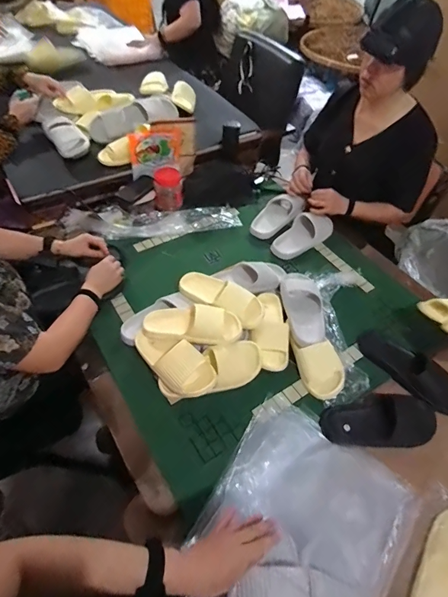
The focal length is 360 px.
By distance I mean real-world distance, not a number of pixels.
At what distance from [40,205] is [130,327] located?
0.532 meters

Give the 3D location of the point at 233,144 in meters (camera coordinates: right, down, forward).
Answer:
(0.036, -0.559, 1.316)

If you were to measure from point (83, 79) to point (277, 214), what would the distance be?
1.175 meters

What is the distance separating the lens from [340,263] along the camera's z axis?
1106 millimetres

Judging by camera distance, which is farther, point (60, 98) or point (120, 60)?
point (120, 60)

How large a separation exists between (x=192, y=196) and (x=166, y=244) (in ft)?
0.838

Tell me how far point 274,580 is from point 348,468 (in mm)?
336

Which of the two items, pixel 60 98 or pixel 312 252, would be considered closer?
pixel 312 252

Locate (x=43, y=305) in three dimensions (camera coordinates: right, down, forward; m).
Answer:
(-0.492, 0.019, 0.987)

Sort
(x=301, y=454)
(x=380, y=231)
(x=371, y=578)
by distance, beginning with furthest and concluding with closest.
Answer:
(x=380, y=231) → (x=301, y=454) → (x=371, y=578)

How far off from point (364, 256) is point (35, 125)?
4.062 ft

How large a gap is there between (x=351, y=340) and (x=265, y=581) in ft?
1.992

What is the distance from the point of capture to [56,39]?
5.730ft

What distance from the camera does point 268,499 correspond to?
2.277ft

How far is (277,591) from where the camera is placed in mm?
476

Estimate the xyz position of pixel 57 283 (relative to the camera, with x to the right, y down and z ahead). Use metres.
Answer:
(-0.460, -0.040, 0.999)

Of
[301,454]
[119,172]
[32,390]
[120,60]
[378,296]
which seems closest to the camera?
[301,454]

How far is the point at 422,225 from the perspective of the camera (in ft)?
3.911

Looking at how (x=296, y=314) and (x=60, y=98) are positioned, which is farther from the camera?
(x=60, y=98)

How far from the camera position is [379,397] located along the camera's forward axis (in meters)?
0.816

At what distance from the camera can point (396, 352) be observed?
2.962ft

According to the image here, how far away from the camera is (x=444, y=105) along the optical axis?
5.333ft

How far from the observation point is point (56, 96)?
1363 millimetres
